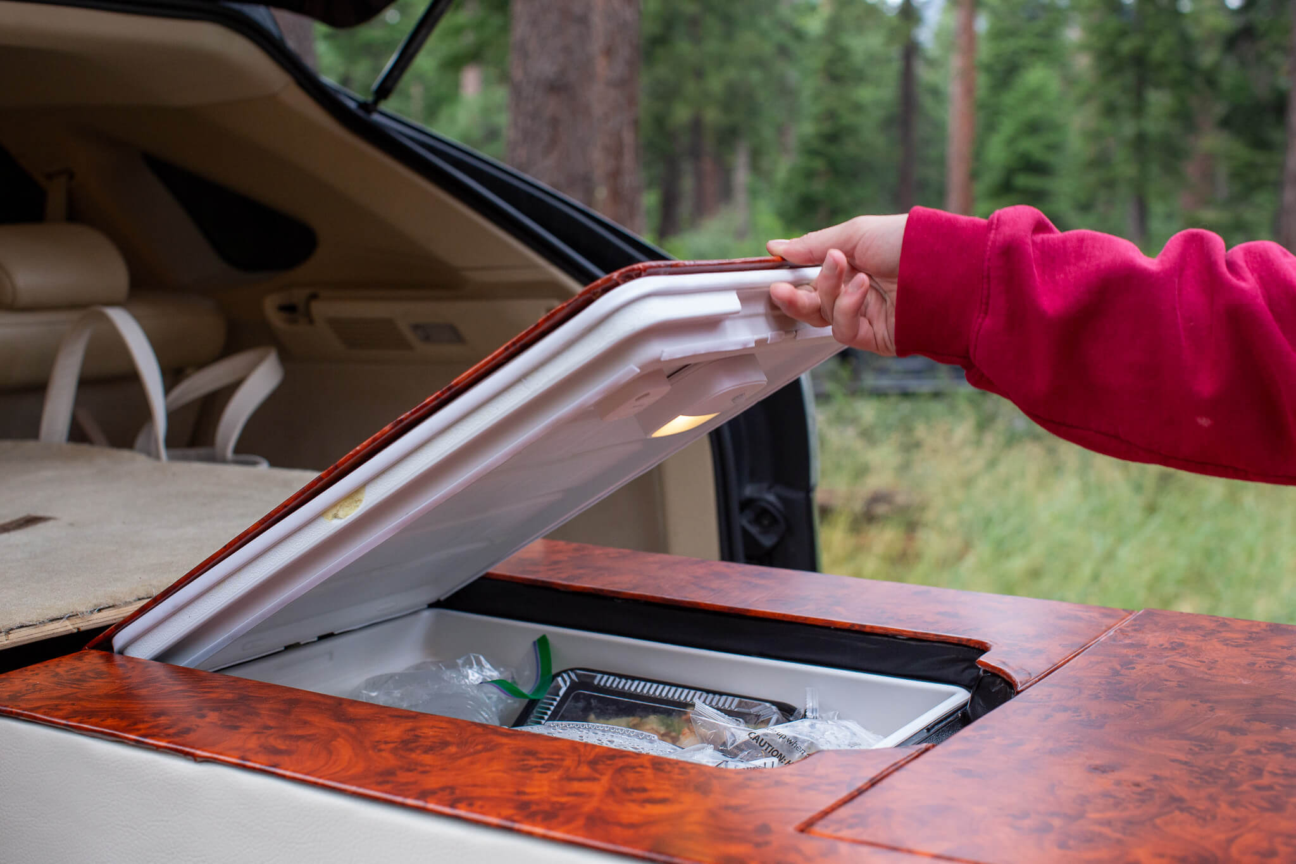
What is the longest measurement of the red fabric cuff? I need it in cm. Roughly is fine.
~8 centimeters

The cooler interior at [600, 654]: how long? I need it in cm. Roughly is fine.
~51 centimeters

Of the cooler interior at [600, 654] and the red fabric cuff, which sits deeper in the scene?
the cooler interior

